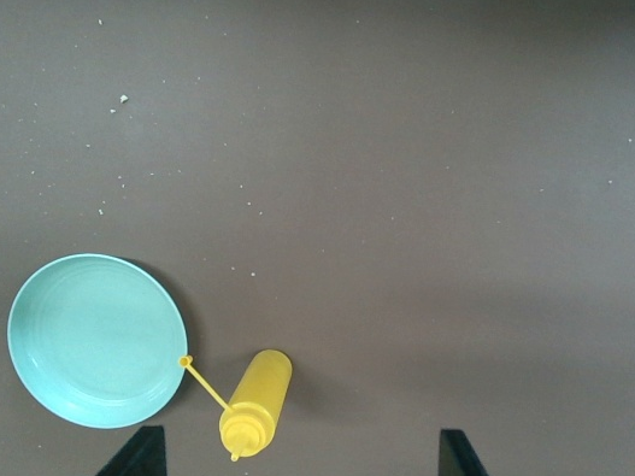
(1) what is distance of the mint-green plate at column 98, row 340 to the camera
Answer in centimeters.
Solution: It's 52.5 centimeters away.
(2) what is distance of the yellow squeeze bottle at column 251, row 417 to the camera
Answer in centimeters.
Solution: It's 39.2 centimeters away.
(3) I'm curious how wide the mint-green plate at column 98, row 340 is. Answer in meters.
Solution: Probably around 0.195 meters.
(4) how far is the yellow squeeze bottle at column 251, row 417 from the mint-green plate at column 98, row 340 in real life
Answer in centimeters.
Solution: It comes to 24.3 centimeters.
